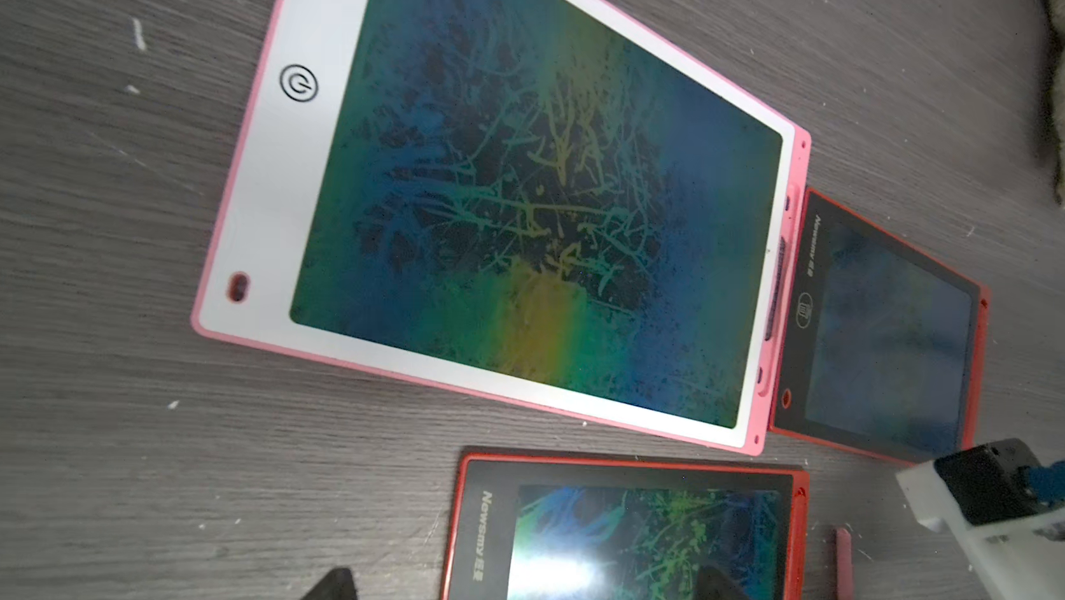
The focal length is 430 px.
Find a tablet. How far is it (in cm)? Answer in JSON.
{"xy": [511, 204], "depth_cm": 19.2}
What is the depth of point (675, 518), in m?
0.23
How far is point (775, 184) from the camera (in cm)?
25.3
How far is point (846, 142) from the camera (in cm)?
28.3
